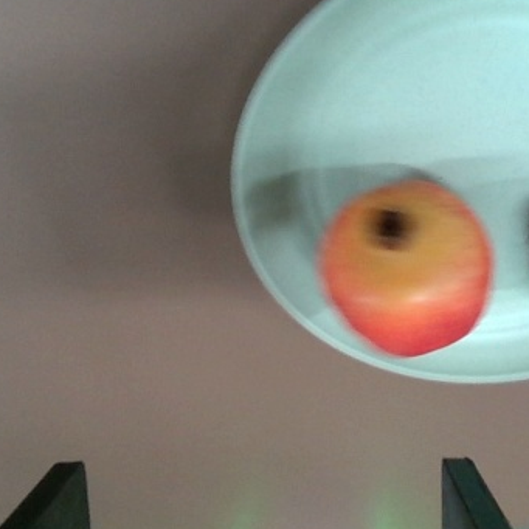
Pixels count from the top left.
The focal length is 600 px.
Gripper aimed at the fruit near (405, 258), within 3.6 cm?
No.

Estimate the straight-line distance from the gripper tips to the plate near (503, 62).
The plate is located 18.4 cm from the end effector's fingertips.

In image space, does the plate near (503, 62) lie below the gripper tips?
No.

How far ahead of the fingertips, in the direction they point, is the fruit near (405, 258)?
The along-axis distance from the fingertips to the fruit near (405, 258) works out to 8.3 cm.

